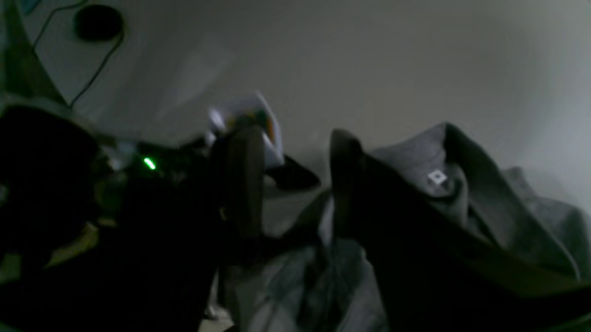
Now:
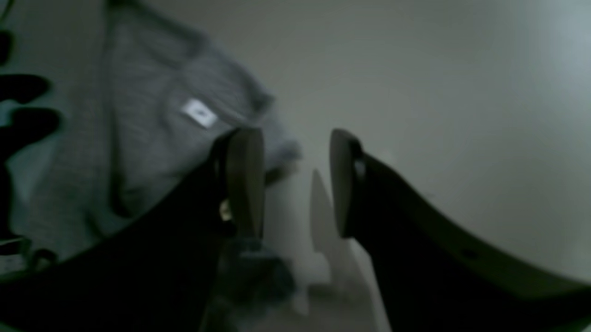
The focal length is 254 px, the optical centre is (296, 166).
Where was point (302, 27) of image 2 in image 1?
[472, 95]
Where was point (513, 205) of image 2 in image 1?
out of view
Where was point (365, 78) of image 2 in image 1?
[518, 132]
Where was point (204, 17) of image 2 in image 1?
[394, 71]
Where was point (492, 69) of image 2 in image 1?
out of view
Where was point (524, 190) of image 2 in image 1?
out of view
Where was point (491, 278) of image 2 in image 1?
on the gripper
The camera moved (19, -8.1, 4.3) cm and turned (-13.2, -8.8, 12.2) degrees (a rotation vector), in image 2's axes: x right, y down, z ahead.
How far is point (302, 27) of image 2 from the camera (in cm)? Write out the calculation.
In image 1: (472, 95)
Lens distortion: small
Corrected for the turn = (472, 95) rotated by (13.2, 8.8, -12.2) degrees = (534, -42)
Parallax in x = 534 − 302 = 232 px
Pixels from centre = 534 − 296 = 238 px
Depth = (focal length × move right − pixels from centre × move ahead) ÷ parallax = (254 × 19 − 238 × 4.3) ÷ 232 = (4826 − 1023.4) ÷ 232 = 3802.6 ÷ 232 = 16.4 cm
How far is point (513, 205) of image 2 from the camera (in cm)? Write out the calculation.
In image 1: out of view, so can't triangulate
Estimated depth ≈ 11.6 cm
